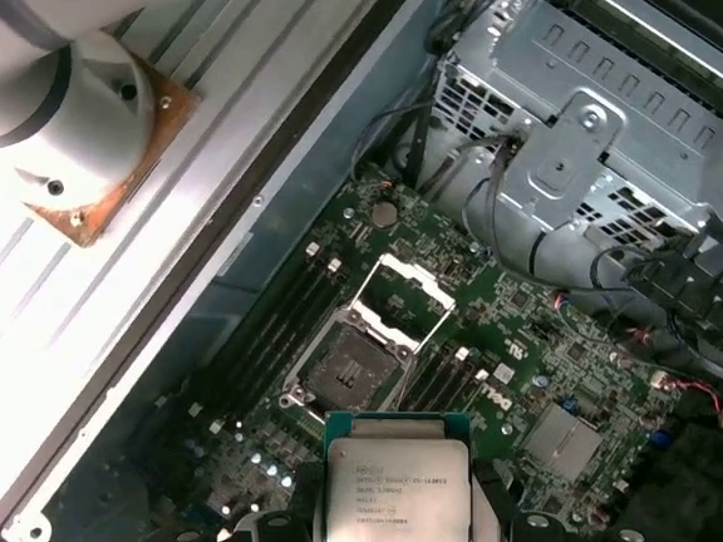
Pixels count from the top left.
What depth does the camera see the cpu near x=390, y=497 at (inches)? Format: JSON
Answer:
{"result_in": 5.7}
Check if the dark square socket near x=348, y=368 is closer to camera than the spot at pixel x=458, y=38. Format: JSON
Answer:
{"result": false}
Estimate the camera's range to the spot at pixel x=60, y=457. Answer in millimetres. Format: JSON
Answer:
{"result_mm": 233}
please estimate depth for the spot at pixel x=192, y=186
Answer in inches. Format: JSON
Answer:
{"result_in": 16.5}
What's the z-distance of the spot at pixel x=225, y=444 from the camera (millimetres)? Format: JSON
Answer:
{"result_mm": 375}
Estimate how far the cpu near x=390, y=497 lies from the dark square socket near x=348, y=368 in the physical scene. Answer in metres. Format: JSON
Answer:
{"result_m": 0.233}
